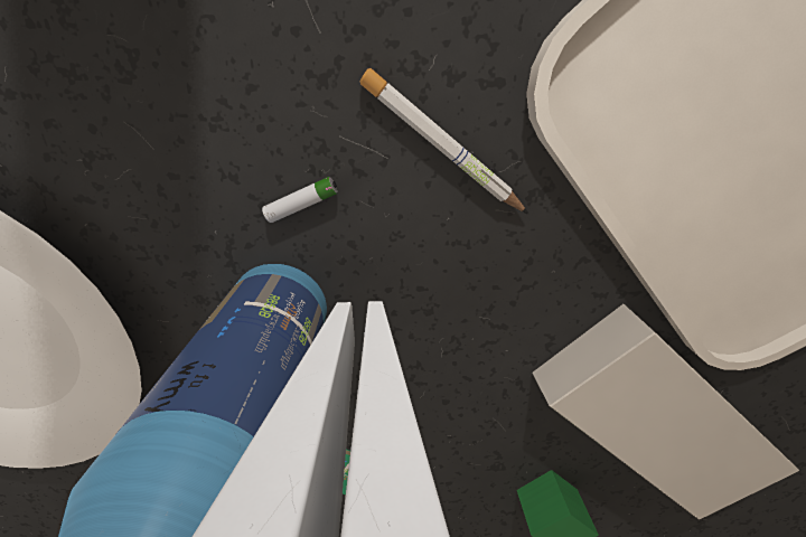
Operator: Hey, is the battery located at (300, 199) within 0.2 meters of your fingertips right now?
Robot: yes
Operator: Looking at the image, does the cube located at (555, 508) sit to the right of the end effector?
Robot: yes
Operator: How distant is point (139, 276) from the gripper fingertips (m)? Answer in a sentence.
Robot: From the fingertips, the distance to point (139, 276) comes to 0.199 meters.
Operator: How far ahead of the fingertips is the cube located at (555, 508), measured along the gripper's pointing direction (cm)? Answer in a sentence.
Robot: Measured along the approach axis, the fingertips are short of the cube located at (555, 508) by 7.9 centimeters.
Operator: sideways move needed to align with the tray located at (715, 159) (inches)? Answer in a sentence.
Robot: Laterally, the tray located at (715, 159) lies away from the gripper tips by 7.5 inches to the right.
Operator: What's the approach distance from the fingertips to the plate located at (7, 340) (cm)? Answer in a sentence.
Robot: The along-axis distance from the fingertips to the plate located at (7, 340) works out to 11.2 centimeters.
